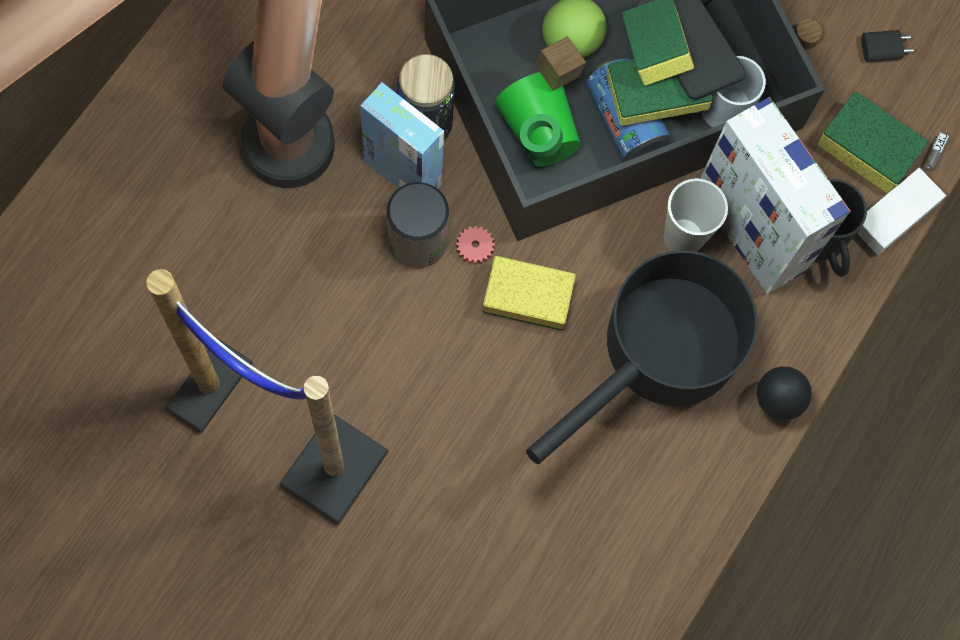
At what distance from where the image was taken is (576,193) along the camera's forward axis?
1959 millimetres

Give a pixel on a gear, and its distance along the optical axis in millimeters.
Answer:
(470, 250), 2022 millimeters

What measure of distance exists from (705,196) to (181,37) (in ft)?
2.298

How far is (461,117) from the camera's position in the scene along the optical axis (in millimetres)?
2079

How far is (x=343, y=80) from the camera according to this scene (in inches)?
82.41

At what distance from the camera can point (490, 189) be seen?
2.059 metres

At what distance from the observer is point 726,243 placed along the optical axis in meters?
2.050

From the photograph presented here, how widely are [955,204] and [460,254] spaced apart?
133.2cm

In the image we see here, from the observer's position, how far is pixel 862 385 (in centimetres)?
289.1

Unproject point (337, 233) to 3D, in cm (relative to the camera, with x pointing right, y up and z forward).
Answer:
(-17.7, 10.8, 203.4)

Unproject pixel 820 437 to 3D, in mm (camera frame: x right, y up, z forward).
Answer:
(596, -206, 2861)

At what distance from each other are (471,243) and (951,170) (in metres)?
0.624

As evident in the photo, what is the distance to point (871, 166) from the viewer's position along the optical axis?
2.047m

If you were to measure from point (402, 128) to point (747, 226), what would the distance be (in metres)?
0.435

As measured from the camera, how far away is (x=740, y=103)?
6.597ft
